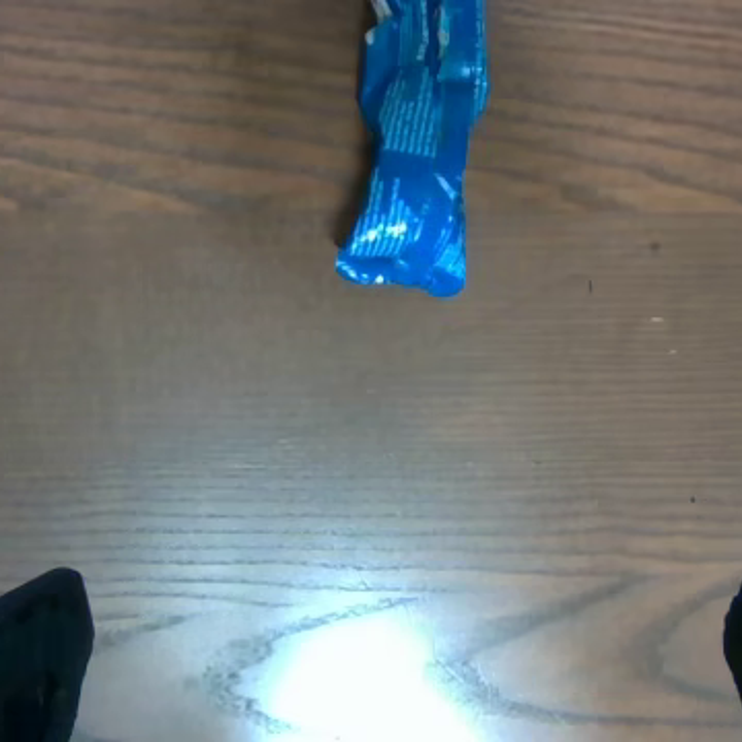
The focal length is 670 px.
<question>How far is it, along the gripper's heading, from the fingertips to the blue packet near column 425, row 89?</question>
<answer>23.0 cm</answer>
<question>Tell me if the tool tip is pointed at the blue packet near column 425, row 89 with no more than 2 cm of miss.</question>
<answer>nope</answer>
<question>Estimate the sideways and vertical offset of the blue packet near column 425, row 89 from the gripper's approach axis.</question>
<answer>0.8 cm right / 5.6 cm up</answer>
